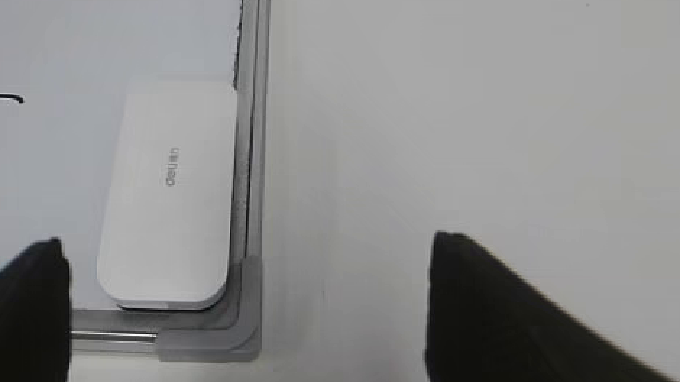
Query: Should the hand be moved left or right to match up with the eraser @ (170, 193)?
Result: Left.
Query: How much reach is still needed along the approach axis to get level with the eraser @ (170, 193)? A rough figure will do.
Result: 23 centimetres.
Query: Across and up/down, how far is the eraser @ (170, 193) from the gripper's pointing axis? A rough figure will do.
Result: Left 4 centimetres and down 11 centimetres.
